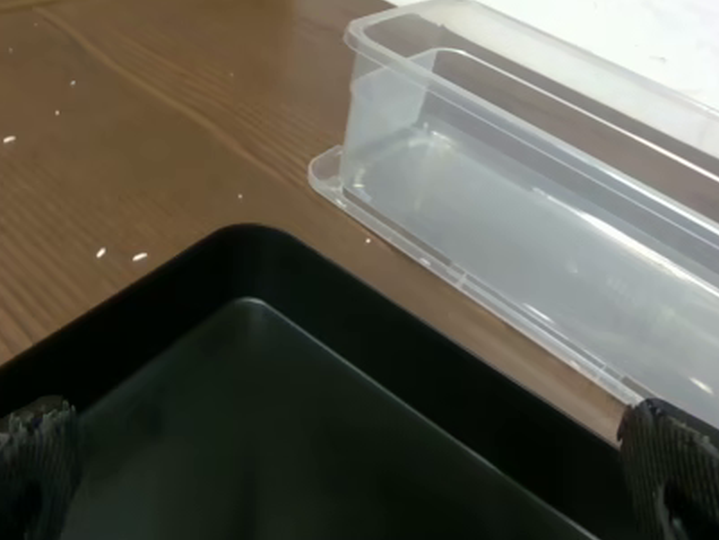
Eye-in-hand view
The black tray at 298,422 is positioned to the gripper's left.
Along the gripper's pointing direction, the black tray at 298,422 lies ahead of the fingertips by 10.8 cm.
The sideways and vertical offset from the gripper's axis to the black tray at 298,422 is 2.1 cm left and 10.6 cm down.
